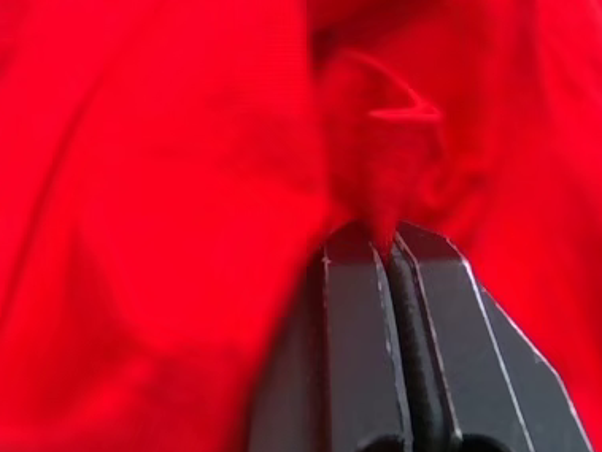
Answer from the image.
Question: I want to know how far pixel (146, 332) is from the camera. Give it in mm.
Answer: 68

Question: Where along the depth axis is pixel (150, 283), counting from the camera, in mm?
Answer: 73

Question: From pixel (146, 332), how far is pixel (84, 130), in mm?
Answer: 34

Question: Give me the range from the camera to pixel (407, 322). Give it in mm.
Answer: 69

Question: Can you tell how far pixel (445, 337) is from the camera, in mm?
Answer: 67

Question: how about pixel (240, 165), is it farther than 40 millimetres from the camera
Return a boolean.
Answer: True

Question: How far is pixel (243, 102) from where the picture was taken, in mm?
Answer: 82

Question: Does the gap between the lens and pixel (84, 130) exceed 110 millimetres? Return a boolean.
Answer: False

